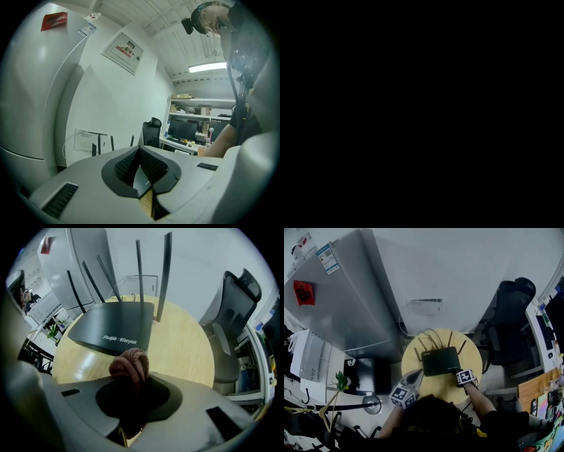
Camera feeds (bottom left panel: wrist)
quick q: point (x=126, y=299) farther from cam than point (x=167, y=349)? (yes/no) Yes
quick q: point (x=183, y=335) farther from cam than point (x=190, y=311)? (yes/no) No
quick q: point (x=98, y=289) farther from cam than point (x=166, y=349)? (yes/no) Yes
